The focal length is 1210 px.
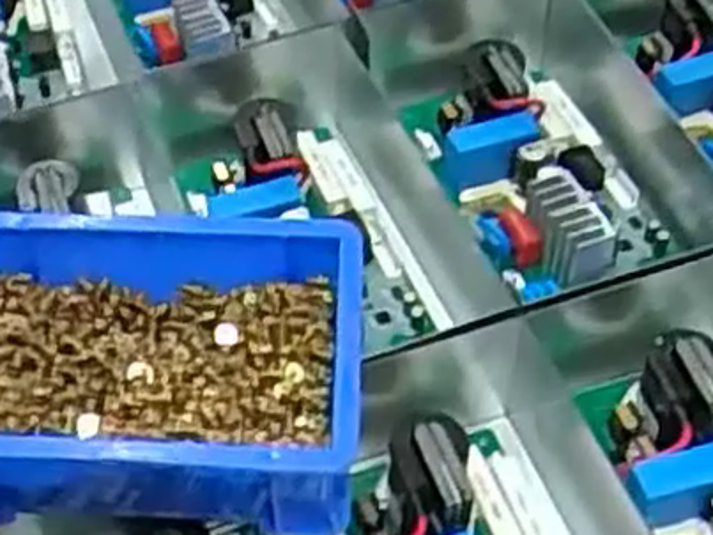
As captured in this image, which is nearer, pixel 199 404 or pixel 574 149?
pixel 199 404

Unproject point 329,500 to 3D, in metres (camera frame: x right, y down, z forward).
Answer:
(-0.009, 0.077, 0.409)

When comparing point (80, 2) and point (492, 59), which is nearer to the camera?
point (492, 59)

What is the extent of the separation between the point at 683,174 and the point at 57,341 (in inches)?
12.52

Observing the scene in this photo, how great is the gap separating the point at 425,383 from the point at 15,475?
0.634 feet

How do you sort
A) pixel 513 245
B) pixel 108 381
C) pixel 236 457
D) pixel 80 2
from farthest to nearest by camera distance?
pixel 80 2
pixel 513 245
pixel 108 381
pixel 236 457

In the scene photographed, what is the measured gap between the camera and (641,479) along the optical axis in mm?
463

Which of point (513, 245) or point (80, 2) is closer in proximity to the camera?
point (513, 245)

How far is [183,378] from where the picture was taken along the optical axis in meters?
0.42

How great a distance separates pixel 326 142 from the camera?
58.1cm

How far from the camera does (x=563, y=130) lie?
59.6cm

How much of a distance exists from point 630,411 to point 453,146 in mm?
155

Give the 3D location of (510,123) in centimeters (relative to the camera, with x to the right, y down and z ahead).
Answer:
(7.2, -6.7, 56.4)

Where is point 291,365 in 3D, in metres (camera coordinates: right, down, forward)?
(-0.023, 0.033, 0.415)

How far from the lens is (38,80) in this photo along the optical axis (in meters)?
0.61

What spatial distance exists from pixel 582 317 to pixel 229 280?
0.18 metres

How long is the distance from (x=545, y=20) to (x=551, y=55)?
0.103 feet

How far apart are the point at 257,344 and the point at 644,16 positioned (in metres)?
0.37

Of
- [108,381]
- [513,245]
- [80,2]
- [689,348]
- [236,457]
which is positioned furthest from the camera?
[80,2]

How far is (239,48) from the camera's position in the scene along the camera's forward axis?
0.58m

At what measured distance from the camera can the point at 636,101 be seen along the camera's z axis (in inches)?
23.79

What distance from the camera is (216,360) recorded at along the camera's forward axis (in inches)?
16.71

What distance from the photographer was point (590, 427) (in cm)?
49.2
